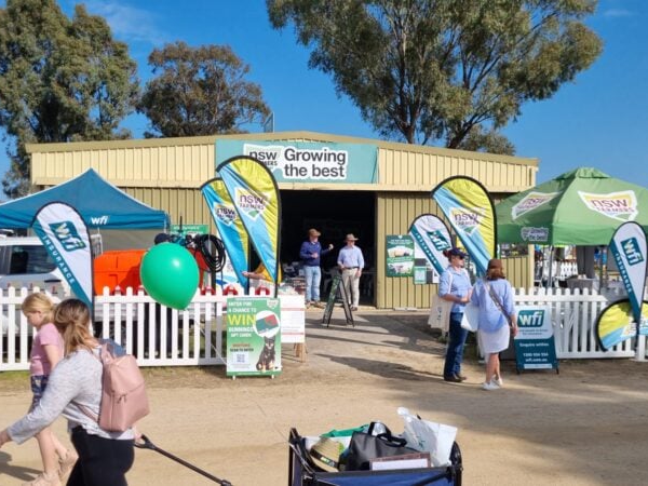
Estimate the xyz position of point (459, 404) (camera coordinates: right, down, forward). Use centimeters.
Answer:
(151, 180, 730)

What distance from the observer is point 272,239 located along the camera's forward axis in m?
8.71

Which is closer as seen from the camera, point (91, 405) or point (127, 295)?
point (91, 405)

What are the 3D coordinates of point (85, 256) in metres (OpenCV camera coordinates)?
(-3.02, 0.17, 8.13)

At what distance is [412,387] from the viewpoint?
8.12 metres

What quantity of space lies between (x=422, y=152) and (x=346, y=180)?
210cm

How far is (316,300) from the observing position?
52.1 feet

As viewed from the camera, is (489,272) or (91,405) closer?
(91,405)

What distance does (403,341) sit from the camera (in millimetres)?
11253

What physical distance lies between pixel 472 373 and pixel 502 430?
9.04 ft

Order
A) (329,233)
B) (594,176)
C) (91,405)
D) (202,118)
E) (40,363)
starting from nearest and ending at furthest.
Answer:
(91,405), (40,363), (594,176), (329,233), (202,118)

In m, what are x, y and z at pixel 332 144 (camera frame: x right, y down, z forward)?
(0.19, -2.39, 15.74)

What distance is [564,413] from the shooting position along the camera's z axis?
7.04m

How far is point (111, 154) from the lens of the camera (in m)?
14.9

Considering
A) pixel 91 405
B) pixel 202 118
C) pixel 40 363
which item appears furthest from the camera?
pixel 202 118

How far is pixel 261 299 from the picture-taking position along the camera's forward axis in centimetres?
837

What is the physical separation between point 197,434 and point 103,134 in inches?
1100

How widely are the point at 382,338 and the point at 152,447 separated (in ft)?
27.4

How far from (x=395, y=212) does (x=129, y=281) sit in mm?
7865

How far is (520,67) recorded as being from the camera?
85.4 feet

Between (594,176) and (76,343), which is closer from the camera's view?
(76,343)

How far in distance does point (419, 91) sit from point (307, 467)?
2446 cm

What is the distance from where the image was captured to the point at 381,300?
16220 millimetres
